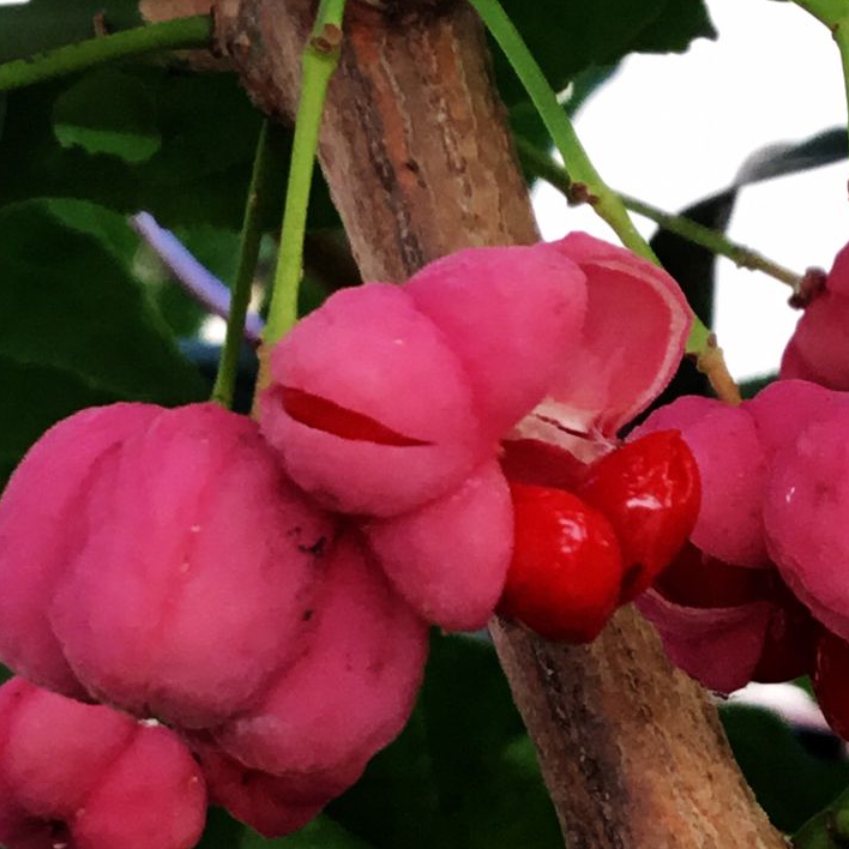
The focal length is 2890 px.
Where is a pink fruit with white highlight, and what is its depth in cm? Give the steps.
Position in the image: (188, 570)
Edge pixels: (148, 714), (232, 411)
Size in the image = √((232 − 148)² + (714 − 411)²) = 314 px
True size ≈ 1.1 cm
Depth = focal length × true size / size in the image = 2890 × 1.1 / 314 = 10.1 cm
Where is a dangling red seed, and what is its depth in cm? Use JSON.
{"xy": [646, 504], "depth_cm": 10.7}
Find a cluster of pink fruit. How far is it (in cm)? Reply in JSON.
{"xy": [313, 551], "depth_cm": 10.2}
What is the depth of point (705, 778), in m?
0.130
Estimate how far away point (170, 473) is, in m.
0.101
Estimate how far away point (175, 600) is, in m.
0.100
